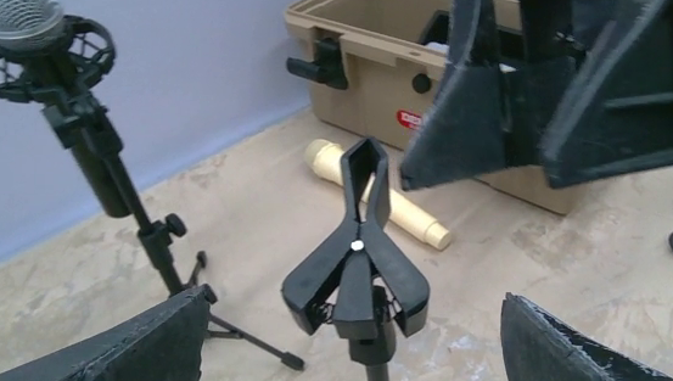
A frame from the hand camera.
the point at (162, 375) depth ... 11.7 cm
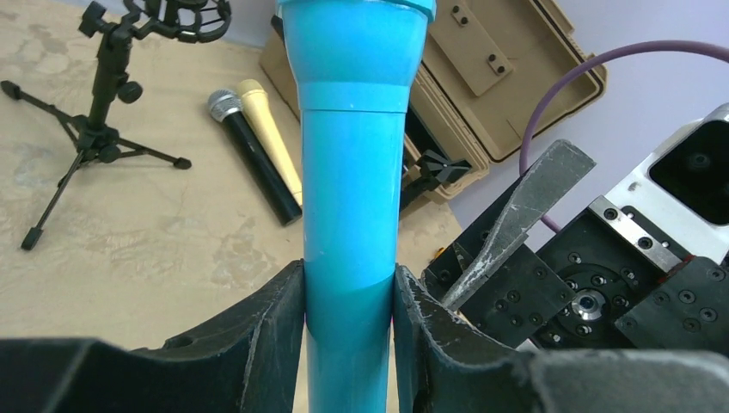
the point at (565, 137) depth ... 73.1 cm
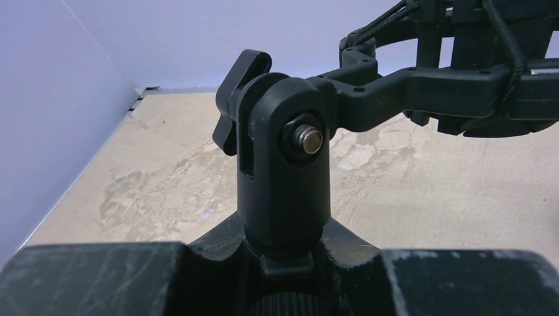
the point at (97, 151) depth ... 49.1 cm
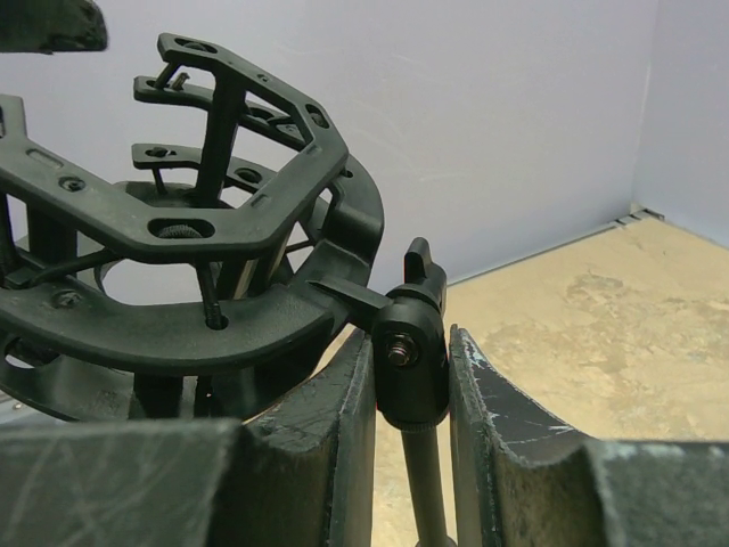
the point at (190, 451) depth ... 3.6 cm
